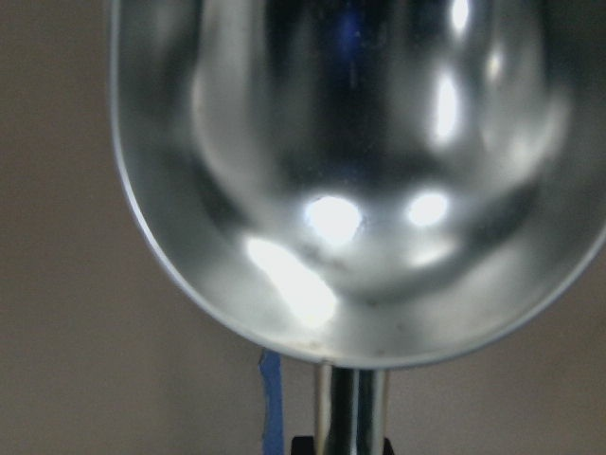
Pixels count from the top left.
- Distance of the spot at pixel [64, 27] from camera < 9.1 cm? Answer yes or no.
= No.
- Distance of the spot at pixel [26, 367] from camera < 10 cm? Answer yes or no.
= No.
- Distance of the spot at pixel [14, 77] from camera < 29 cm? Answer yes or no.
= Yes.
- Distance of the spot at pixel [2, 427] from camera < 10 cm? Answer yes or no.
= No.
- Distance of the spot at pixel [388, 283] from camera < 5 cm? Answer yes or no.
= No.
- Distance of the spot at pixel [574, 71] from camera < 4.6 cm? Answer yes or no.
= No.
